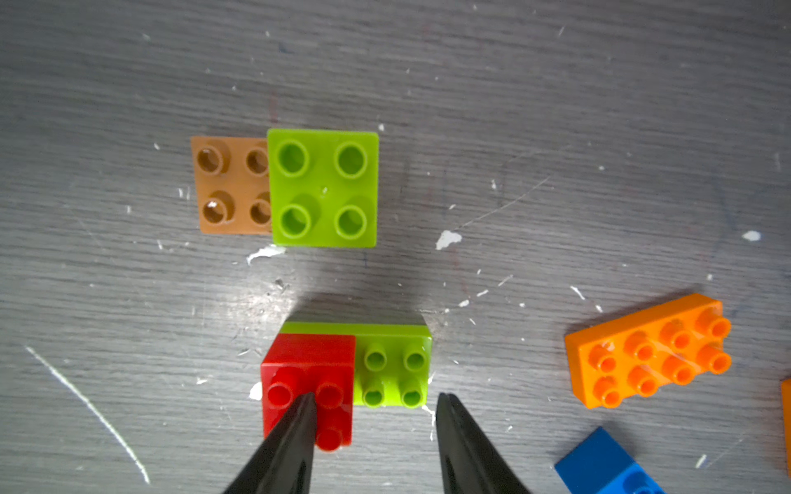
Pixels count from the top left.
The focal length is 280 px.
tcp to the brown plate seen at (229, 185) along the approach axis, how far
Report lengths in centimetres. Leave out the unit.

3.1

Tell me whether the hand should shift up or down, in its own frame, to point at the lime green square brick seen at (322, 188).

up

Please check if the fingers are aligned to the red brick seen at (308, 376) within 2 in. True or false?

true

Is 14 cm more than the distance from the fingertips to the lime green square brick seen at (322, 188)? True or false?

true

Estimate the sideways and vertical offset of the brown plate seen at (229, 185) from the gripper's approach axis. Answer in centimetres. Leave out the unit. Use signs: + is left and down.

5.4, -6.3

